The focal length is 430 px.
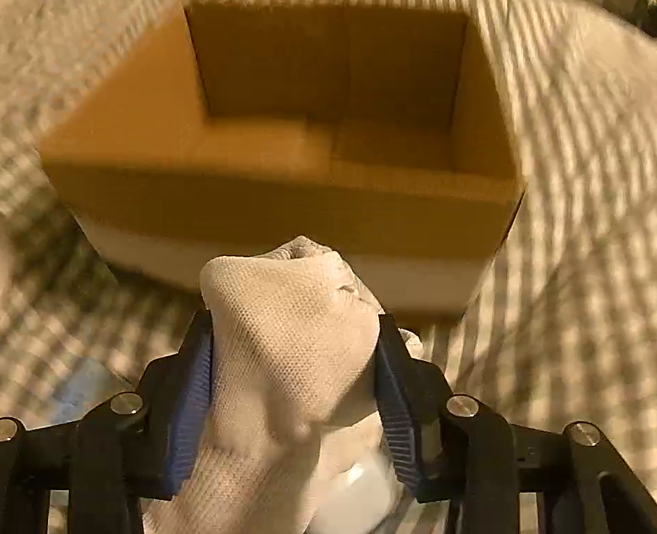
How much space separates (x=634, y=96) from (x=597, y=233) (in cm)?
20.3

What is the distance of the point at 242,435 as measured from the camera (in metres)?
0.10

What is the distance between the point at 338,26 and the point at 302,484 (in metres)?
0.29

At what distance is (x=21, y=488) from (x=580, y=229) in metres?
0.28

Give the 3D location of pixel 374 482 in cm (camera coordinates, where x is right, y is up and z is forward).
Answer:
(2.1, -9.1, 16.5)

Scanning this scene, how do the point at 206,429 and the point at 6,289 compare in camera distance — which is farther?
the point at 6,289

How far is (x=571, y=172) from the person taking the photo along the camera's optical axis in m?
0.28

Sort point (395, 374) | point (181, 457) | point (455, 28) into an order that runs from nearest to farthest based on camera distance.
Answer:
point (181, 457) < point (395, 374) < point (455, 28)

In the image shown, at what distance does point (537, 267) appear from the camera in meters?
0.24

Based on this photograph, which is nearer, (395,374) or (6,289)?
(395,374)

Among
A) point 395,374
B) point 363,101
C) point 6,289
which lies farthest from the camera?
point 363,101

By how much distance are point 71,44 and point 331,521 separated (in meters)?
0.46

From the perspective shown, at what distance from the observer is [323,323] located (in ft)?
0.35

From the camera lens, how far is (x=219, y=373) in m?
0.10

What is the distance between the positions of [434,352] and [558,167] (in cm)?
16.9

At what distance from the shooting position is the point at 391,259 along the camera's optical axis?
198 mm

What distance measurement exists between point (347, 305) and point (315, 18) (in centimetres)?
25.1

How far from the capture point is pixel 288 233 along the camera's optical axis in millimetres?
193

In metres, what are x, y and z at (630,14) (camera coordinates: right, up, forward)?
(1.258, 0.943, 1.177)

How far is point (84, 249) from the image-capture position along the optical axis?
25.7 cm

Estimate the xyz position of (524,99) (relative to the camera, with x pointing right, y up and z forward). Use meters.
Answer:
(0.176, 0.141, 0.329)

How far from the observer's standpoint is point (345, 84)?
1.033ft

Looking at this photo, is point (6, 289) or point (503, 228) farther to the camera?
point (6, 289)
